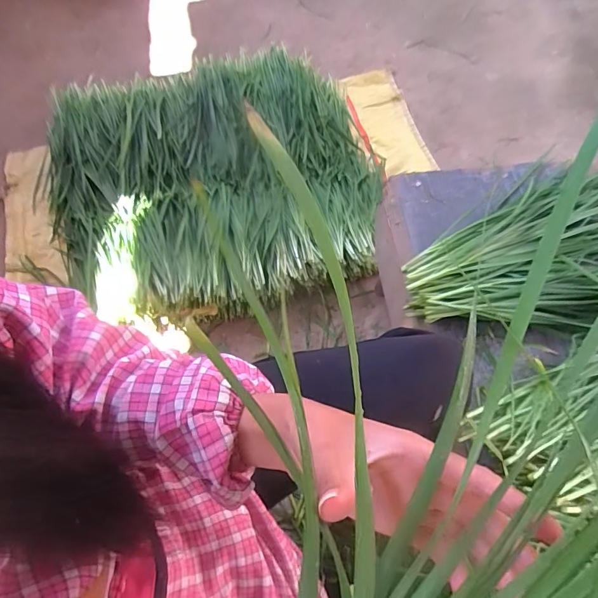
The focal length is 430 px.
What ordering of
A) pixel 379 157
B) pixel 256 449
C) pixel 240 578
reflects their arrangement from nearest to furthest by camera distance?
pixel 256 449 < pixel 240 578 < pixel 379 157

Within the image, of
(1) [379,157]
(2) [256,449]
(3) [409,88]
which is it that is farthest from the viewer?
(3) [409,88]

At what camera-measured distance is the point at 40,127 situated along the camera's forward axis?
1353mm

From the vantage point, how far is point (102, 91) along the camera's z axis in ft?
3.792

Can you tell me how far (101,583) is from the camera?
0.255 metres

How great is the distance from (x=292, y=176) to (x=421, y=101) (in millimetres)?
552

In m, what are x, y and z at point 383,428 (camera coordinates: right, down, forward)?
(0.043, 0.066, 0.219)

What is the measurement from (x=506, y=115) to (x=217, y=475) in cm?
133.9

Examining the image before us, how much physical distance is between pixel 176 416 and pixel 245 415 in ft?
0.142

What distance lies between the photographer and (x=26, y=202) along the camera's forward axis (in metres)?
1.075

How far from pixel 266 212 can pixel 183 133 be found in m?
0.324

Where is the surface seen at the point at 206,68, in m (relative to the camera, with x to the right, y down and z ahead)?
(-0.251, -0.626, 1.171)

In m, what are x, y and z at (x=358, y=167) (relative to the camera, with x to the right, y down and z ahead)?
(0.158, -0.346, 1.138)

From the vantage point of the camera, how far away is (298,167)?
1.038 m

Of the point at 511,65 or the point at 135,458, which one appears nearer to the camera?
the point at 135,458

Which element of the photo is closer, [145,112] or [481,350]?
[481,350]

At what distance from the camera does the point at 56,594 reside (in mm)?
228

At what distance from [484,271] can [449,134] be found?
76.5cm

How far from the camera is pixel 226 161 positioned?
3.380ft

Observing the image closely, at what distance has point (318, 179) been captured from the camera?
1038mm

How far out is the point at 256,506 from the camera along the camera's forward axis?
410 mm

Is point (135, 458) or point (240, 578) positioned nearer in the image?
point (135, 458)

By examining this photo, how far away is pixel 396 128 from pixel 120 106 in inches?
29.14
